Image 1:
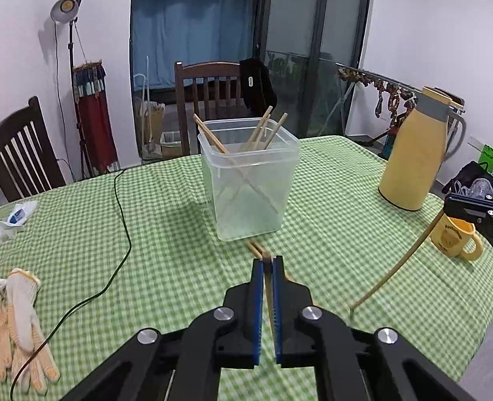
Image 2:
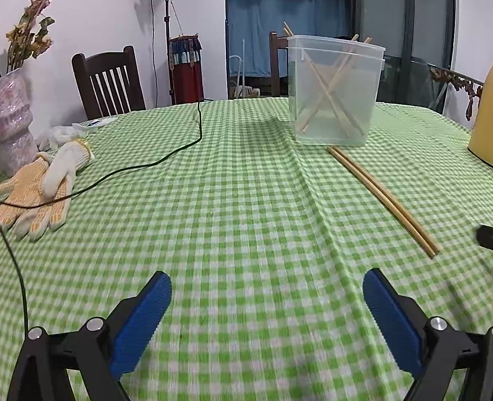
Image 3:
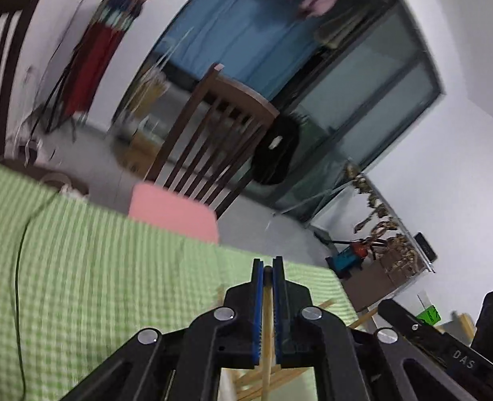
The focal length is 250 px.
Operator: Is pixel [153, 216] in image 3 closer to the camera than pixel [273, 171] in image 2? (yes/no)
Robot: No
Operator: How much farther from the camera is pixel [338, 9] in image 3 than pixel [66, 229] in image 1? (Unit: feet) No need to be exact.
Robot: 5 feet
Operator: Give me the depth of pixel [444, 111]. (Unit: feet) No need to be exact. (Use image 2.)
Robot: 7 feet
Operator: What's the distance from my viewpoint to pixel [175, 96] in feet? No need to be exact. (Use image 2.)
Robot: 5 feet
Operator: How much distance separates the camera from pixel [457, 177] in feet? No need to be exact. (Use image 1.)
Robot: 4 feet
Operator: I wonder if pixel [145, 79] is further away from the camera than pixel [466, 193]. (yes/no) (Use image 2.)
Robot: Yes
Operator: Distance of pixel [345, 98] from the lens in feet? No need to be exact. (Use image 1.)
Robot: 8 feet
